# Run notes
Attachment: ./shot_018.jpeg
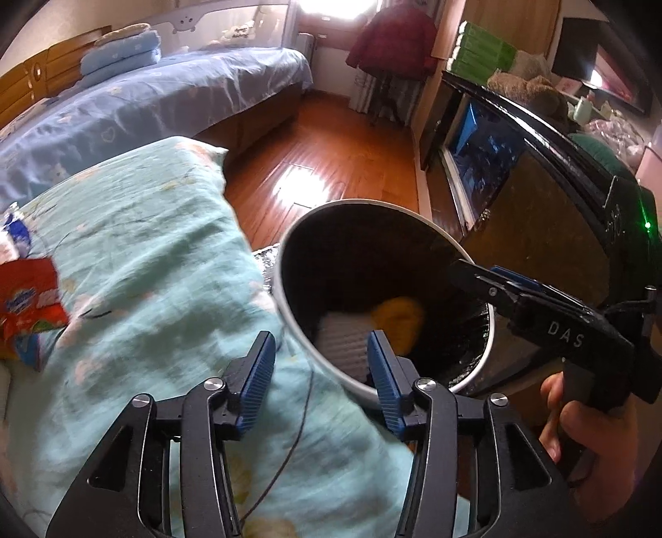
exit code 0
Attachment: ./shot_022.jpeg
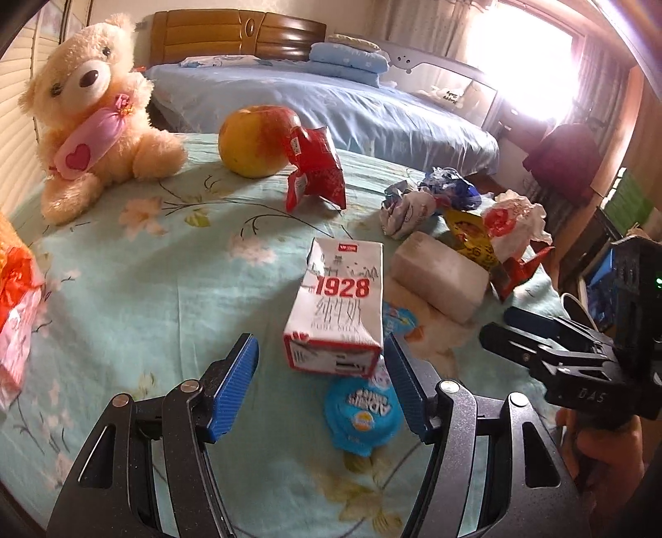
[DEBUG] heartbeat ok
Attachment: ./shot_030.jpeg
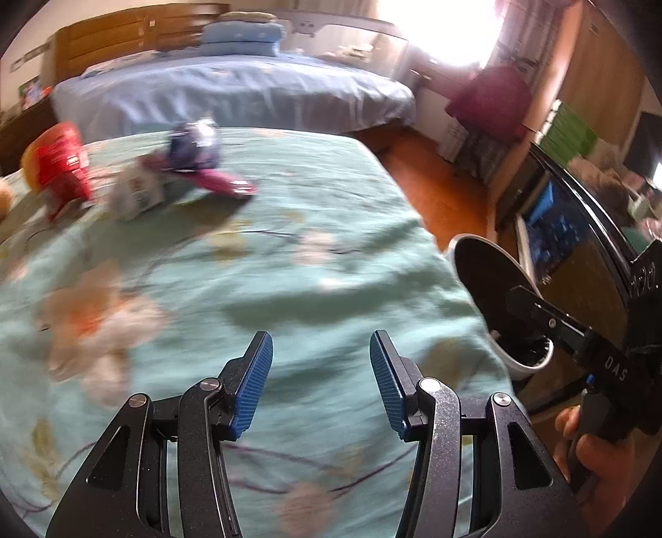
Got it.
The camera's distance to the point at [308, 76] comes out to 60.0 cm.
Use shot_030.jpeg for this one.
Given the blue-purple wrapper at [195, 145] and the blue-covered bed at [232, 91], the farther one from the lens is the blue-covered bed.
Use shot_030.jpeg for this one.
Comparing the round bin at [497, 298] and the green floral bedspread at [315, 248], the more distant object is the round bin.
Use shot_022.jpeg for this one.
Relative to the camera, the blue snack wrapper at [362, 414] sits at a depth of 11.4 cm.
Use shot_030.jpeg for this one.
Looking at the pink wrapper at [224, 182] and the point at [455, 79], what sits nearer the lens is the pink wrapper at [224, 182].
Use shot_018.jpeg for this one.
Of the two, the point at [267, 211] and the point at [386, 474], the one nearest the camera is the point at [386, 474].
